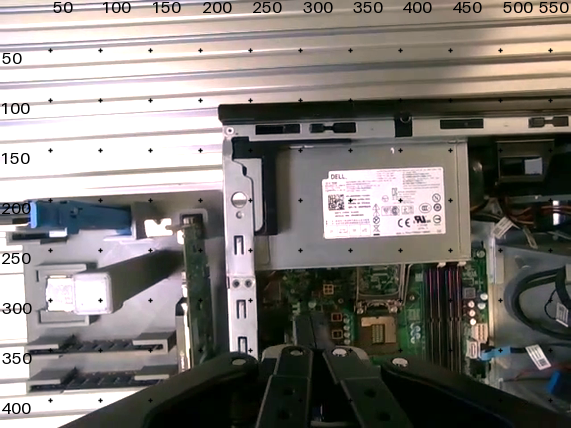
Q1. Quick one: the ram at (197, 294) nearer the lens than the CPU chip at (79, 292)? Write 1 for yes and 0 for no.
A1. 0

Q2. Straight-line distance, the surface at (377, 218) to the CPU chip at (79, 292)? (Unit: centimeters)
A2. 20.3 cm

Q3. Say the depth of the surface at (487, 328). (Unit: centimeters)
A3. 37.2 cm

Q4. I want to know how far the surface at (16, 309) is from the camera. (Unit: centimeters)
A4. 37.9 cm

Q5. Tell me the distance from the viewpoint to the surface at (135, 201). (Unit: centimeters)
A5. 37.2 cm

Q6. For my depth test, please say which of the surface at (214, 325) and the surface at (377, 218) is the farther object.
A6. the surface at (214, 325)

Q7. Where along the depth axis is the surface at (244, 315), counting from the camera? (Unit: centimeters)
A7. 20.8 cm

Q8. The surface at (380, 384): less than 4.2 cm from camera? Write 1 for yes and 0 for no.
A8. 0

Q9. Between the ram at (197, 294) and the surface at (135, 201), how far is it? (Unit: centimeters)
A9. 13.0 cm

